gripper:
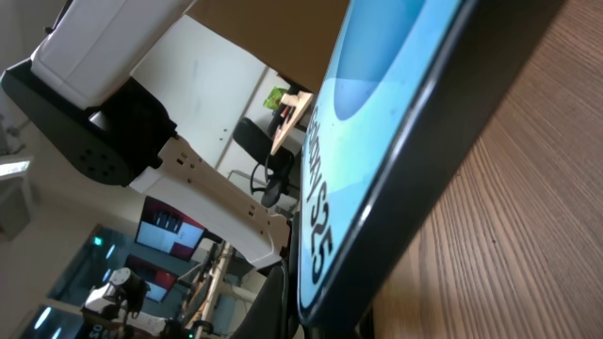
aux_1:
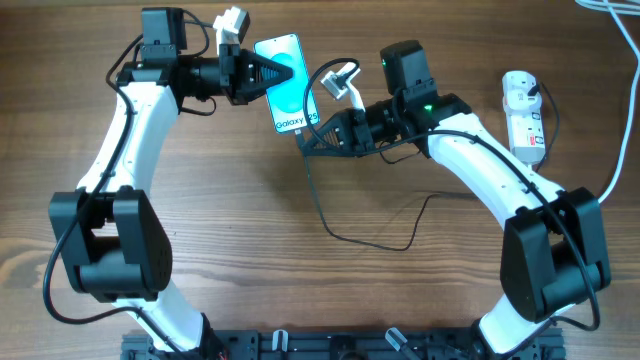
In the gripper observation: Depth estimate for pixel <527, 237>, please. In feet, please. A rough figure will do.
That's 1ft.
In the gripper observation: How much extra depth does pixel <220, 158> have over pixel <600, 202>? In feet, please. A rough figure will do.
10ft farther.
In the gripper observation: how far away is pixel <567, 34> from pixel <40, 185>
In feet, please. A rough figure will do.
Close to 14ft.
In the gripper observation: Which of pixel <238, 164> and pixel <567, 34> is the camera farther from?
Pixel <238, 164> is further.
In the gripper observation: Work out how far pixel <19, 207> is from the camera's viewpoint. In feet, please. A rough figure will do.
Around 10ft.
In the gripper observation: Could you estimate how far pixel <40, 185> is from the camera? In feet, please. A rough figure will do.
Close to 11ft.
